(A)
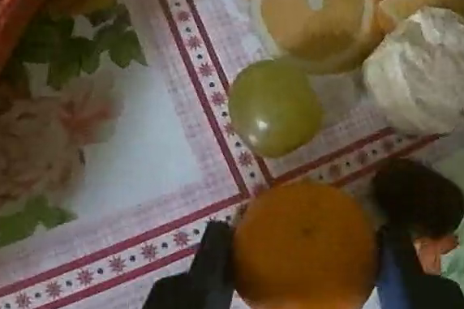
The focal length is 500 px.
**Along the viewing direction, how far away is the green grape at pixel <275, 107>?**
4.9 in

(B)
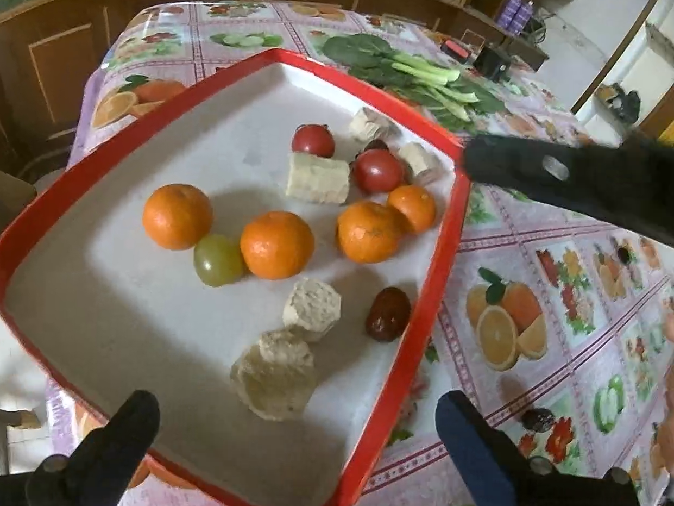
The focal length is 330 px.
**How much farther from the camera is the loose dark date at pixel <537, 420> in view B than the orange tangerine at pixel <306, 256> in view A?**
2.6 in

